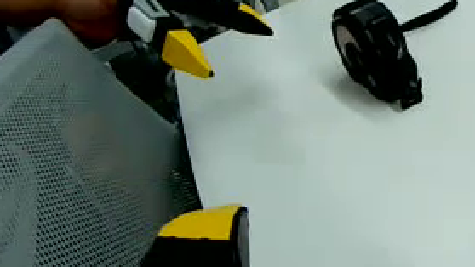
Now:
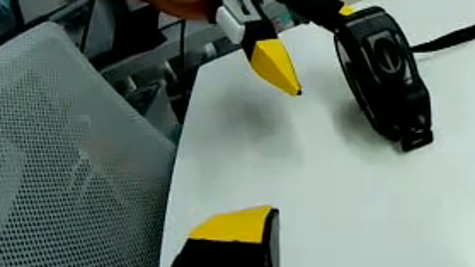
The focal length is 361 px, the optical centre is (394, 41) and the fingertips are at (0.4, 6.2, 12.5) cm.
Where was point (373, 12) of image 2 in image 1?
[369, 1]
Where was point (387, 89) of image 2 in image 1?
[388, 62]
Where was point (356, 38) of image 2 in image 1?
[361, 22]
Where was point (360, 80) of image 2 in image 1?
[362, 56]
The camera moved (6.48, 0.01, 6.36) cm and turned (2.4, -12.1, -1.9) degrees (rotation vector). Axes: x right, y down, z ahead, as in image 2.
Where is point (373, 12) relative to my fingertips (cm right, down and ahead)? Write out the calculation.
Same point in image 1: (369, 1)
Lens distortion: small
Without the rotation = (369, 1) rotated by (-2.4, 12.1, 1.9) degrees = (447, 17)
Shift in x = 447 - 373 = 74 px
Pixels from centre = 447 - 394 = 53 px
Depth = (focal length * move right - pixels from centre * move ahead) / shift = (361 * 6.48 - 53 * 6.36) / 74 = (2339.28 - 337.08) / 74 = 2002.2 / 74 = 27.1 cm
Right of the camera = (x - centre x) * depth / focal length = (373 - 394) * 27.1 / 361 = -1.6 cm
Down from the camera = (y - centre y) * depth / focal length = (12 - 41) * 27.1 / 361 = -2.2 cm
From the fingertips = (right, down, depth) - fingertips = (-1.6, -2.2, 27.1) - (0.4, 6.2, 12.5) = (-2.0, -8.4, 14.6) cm
Between the fingers? no
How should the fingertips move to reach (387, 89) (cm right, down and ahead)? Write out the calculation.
Same point in image 1: (388, 62)
Lens distortion: small
Without the rotation = (388, 62) rotated by (-2.4, 12.1, 1.9) degrees = (464, 79)
Shift in x = 464 - 387 = 77 px
Pixels from centre = 464 - 394 = 70 px
Depth = (focal length * move right - pixels from centre * move ahead) / shift = (361 * 6.48 - 70 * 6.36) / 77 = (2339.28 - 445.2) / 77 = 1894.08 / 77 = 24.6 cm
Right of the camera = (x - centre x) * depth / focal length = (387 - 394) * 24.6 / 361 = -0.5 cm
Down from the camera = (y - centre y) * depth / focal length = (89 - 41) * 24.6 / 361 = 3.3 cm
From the fingertips = (right, down, depth) - fingertips = (-0.5, 3.3, 24.6) - (0.4, 6.2, 12.5) = (-0.9, -2.9, 12.1) cm
Between the fingers? no
